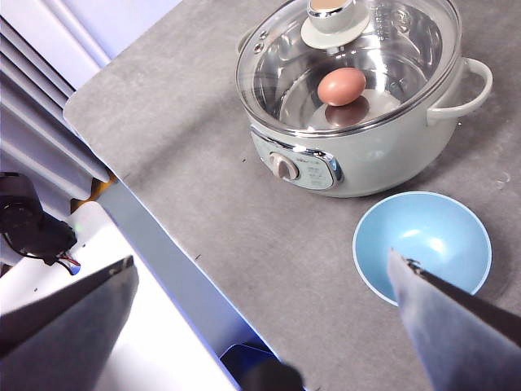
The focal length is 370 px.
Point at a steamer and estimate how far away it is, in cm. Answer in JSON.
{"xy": [358, 163], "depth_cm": 36.6}
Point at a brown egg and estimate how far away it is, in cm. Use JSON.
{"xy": [341, 85], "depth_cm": 42.4}
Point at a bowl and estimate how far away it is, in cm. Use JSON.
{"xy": [422, 245], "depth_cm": 38.4}
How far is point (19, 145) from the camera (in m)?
1.408
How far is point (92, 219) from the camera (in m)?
0.588
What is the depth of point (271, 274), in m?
0.437
